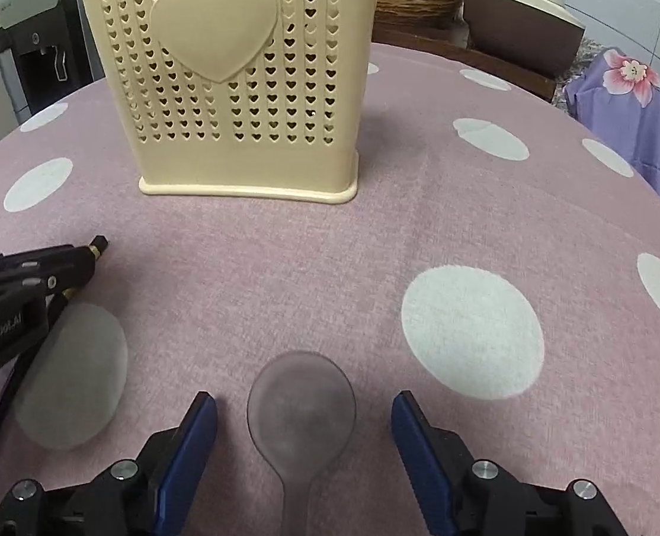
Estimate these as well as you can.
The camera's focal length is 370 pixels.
**Distance of the spoon seen at 300,427 from the lens, in mm?**
About 119 mm

**Given pixel 515,67 and the holder seen at 238,71, return the one farther from the camera.**
Pixel 515,67

**The holder seen at 238,71 to the spoon seen at 300,427, how far, in mm?**
About 152 mm

**From where this photo was taken, how far away is pixel 73,223, in mm?**
About 186 mm

**Does the gap between the lens and pixel 343,64 exceed 200 mm? Yes or no?**
No

**Figure out whether pixel 159,397 or pixel 378,198 is nearer the camera.**
Pixel 159,397

**Please report the distance between the lens and pixel 190,304. In mm, please.**
About 151 mm

**Where along the depth axis is pixel 541,294, counting from the camera, in mm?**
About 167 mm

